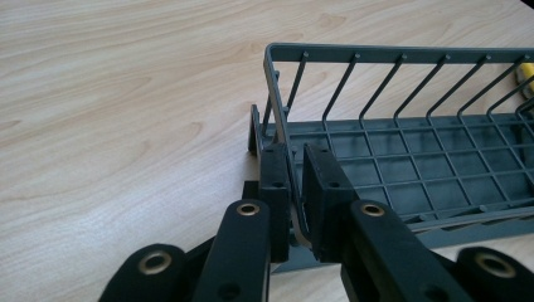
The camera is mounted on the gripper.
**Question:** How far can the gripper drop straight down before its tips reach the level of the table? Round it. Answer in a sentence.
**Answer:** The tips are 9 cm up.

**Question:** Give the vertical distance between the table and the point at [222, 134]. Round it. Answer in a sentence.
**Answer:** It's 0 cm up.

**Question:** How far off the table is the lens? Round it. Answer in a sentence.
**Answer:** It's 19 cm up.

